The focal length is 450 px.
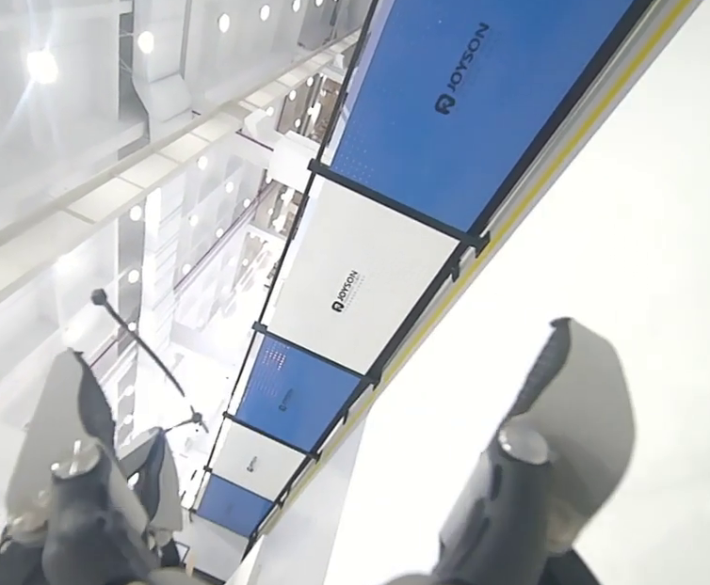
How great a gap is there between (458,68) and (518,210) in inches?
30.41

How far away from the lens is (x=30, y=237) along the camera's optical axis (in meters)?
6.857

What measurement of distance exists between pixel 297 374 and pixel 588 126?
8.074 feet

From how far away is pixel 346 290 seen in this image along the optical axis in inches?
116.90

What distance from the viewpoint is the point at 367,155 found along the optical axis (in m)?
2.505

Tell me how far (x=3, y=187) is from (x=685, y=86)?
9824 mm

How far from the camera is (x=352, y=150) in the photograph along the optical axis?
2.505 metres

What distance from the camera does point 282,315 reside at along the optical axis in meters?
3.168

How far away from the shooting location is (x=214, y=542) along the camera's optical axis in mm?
4758

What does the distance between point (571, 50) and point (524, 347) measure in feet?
7.879

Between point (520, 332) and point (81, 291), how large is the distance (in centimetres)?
974.5

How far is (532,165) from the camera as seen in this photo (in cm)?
246.6

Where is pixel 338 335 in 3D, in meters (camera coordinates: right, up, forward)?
(-0.117, -0.332, 3.179)

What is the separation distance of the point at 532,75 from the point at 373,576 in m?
2.467

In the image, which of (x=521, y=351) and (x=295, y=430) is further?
(x=295, y=430)

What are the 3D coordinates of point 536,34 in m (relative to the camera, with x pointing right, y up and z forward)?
(0.835, 1.196, 2.224)

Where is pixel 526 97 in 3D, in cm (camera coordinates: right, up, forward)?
(84.7, 96.1, 233.6)

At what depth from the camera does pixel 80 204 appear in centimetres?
771.0

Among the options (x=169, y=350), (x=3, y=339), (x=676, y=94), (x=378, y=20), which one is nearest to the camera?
(x=676, y=94)

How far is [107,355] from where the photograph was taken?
917.2 cm

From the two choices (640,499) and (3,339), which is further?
(3,339)

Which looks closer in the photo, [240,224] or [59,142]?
[59,142]

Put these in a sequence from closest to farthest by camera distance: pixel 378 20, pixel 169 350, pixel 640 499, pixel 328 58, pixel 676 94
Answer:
pixel 640 499 → pixel 676 94 → pixel 378 20 → pixel 169 350 → pixel 328 58
